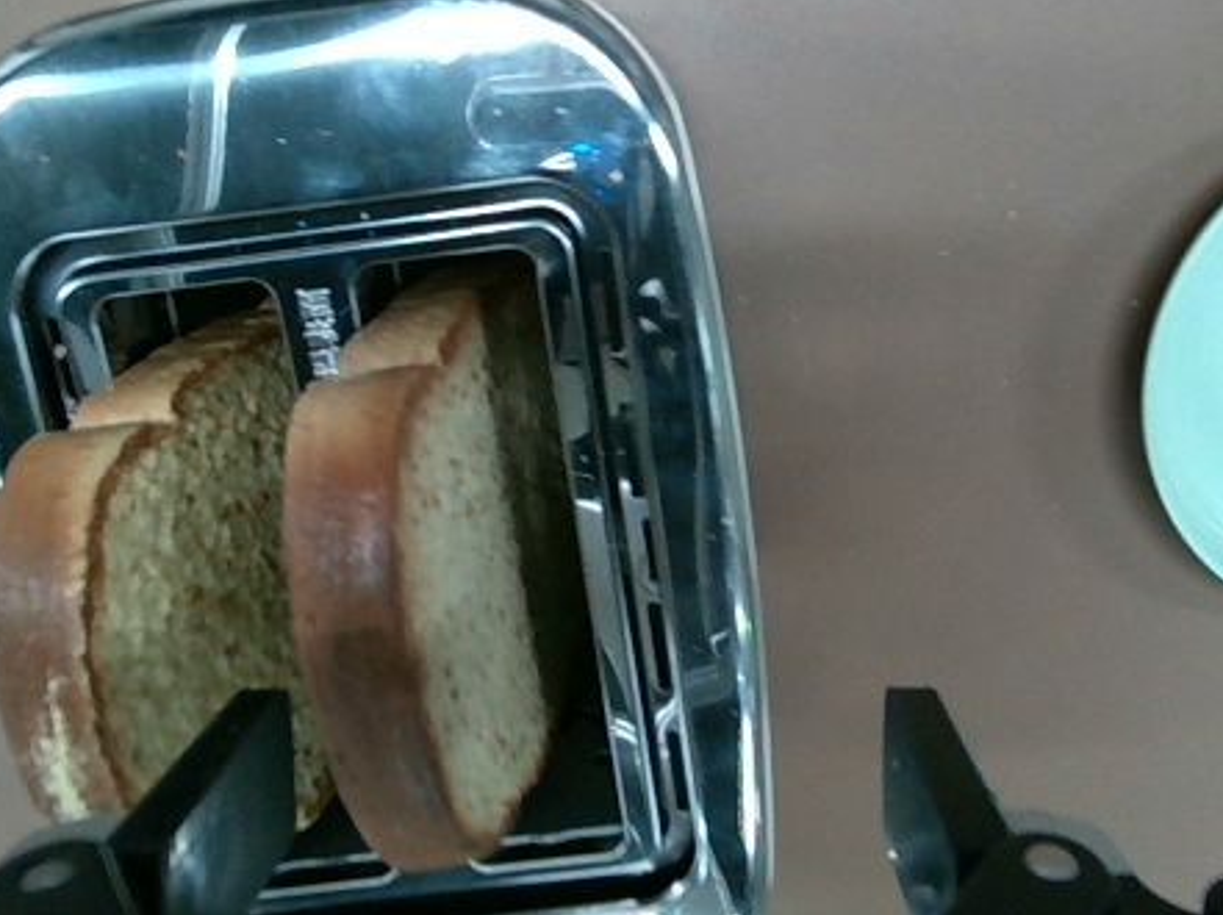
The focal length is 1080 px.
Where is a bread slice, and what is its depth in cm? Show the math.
Location: (431, 522)
Endpoints: (395, 299), (474, 854)
Size in the image = sqrt((474 - 395)**2 + (854 - 299)**2) = 561 px
Physical size ~ 10.5 cm
Depth = focal length * physical size / size in the image = 1080 * 10.5 / 561 = 20.2 cm
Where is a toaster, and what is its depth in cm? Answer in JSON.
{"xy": [275, 134], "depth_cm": 19.9}
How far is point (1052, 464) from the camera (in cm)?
40.9
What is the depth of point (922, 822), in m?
0.13
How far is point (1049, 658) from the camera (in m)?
0.43
